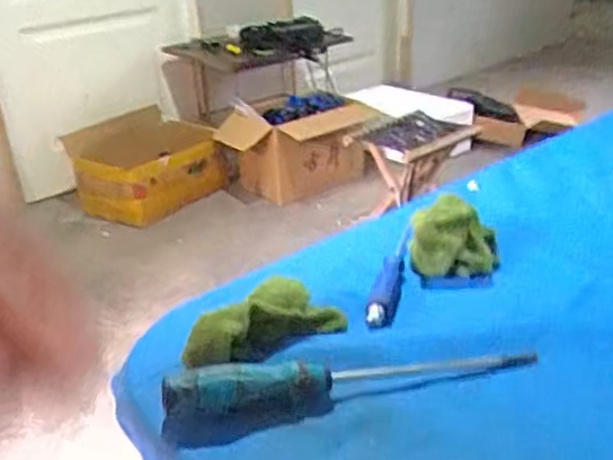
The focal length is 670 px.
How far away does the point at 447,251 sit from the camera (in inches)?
22.31

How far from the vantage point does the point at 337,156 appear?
213.6 centimetres

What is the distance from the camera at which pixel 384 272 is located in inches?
22.00

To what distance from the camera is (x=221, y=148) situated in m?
2.33

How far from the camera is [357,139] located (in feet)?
6.75

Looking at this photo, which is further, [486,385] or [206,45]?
[206,45]

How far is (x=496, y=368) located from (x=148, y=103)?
2.38 m

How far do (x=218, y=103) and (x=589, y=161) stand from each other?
180.5 centimetres

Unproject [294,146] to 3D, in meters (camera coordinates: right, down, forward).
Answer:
(-0.039, -0.278, 2.225)

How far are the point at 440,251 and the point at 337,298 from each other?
0.10 metres

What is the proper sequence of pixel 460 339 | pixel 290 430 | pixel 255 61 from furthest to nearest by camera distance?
pixel 255 61, pixel 460 339, pixel 290 430

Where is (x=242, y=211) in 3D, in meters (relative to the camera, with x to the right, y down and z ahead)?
(-0.222, -0.065, 2.341)

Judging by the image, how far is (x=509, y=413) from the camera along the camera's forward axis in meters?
0.42

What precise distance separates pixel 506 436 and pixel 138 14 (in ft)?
8.11

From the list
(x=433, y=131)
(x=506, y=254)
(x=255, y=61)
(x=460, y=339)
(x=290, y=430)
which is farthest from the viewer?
(x=255, y=61)

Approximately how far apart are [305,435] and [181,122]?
2.28 metres

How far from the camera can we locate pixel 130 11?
8.546 feet

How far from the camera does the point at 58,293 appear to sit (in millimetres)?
1816

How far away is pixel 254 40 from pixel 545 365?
2488 millimetres

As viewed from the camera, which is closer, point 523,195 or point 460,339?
point 460,339

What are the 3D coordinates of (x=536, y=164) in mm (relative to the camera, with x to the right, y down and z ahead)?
(280, -80, 822)

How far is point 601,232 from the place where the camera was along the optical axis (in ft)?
2.07
